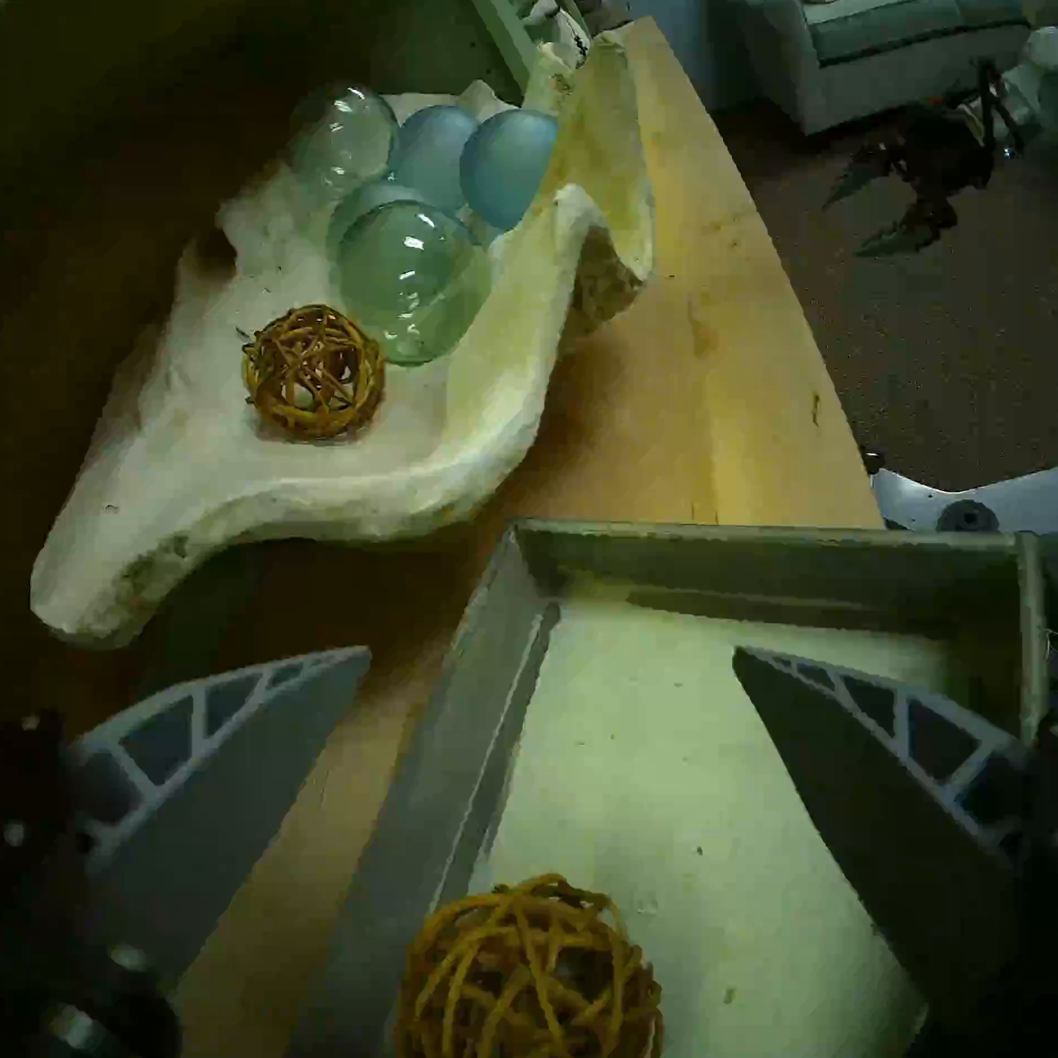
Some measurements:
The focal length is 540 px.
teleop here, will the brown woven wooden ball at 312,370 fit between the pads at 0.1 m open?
Yes.

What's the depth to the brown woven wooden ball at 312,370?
28.9 cm from the camera.

